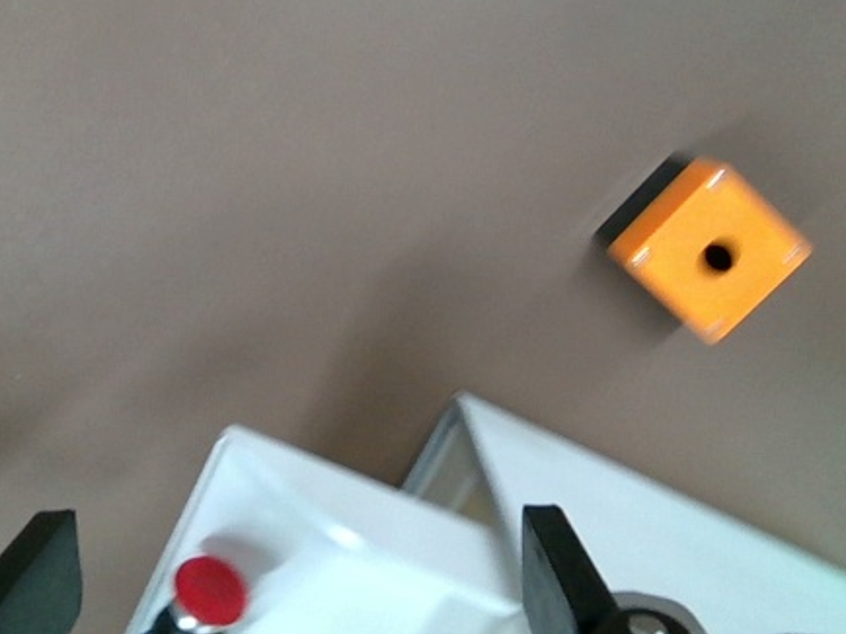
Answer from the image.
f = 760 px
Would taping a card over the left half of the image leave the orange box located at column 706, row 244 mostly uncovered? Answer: yes
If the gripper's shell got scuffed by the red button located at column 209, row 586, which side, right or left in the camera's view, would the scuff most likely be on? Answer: left
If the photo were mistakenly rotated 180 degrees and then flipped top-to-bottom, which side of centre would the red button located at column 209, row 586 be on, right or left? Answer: right
